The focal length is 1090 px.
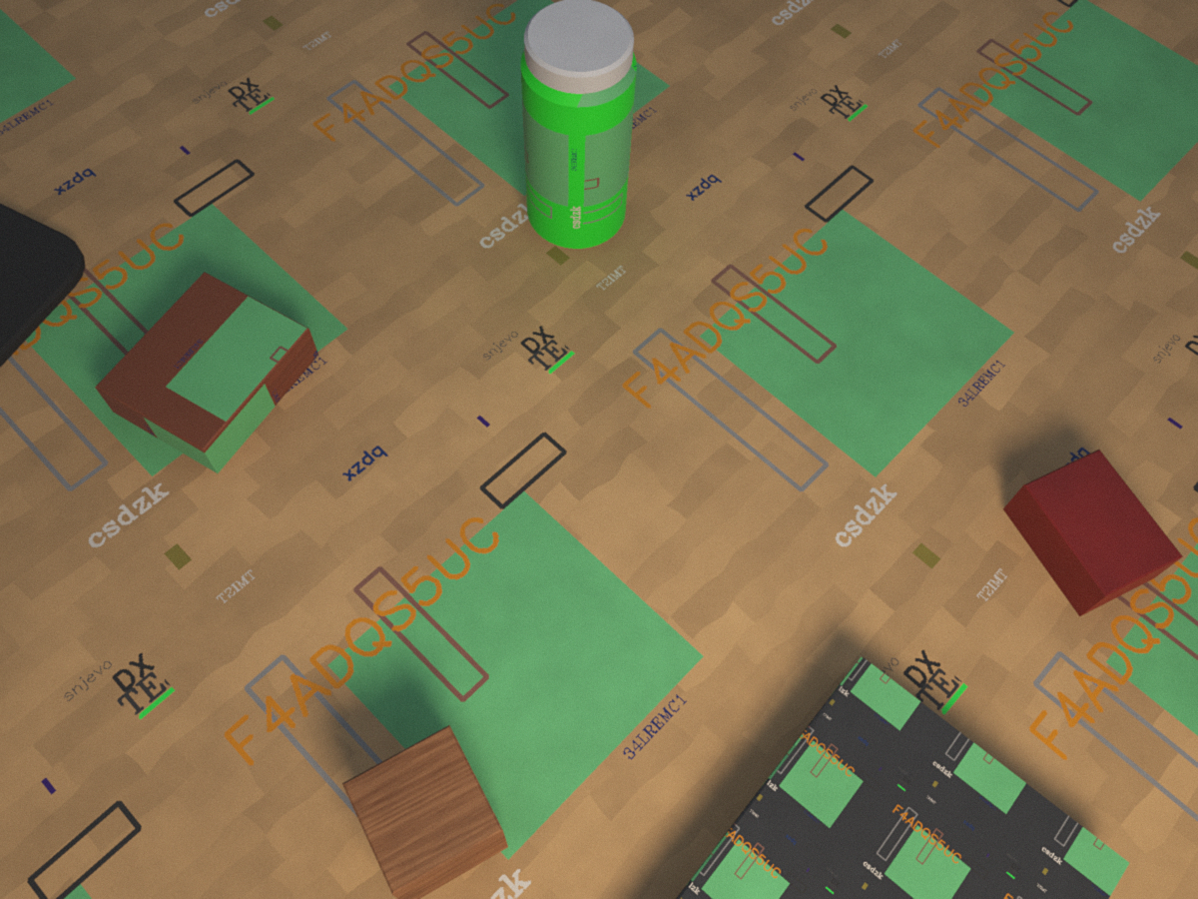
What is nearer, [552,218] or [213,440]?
[213,440]

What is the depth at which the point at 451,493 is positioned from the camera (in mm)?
610

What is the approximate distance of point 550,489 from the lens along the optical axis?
2.009ft

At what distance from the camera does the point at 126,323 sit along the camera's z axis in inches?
25.81

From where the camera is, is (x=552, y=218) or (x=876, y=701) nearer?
(x=876, y=701)

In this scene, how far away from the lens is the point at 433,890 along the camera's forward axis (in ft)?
1.681

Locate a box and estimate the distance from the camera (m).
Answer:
[209,371], 0.608 m

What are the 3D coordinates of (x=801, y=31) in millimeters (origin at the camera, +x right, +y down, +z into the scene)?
(146, -301, 788)

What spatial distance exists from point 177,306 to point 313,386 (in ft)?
0.291

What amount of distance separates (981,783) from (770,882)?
11.2 cm

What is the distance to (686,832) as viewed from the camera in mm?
529

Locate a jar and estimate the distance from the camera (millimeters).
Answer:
(577, 121), 587 millimeters

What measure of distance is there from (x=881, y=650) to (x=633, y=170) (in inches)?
13.75

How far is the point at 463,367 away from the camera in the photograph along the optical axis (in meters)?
0.648

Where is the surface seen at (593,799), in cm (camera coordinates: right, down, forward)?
(-0.3, 17.1, 53.5)

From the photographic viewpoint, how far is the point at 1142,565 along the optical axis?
0.565 m

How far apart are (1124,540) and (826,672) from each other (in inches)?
6.73

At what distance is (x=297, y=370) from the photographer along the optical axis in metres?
0.634

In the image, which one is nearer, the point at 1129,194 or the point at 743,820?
the point at 743,820
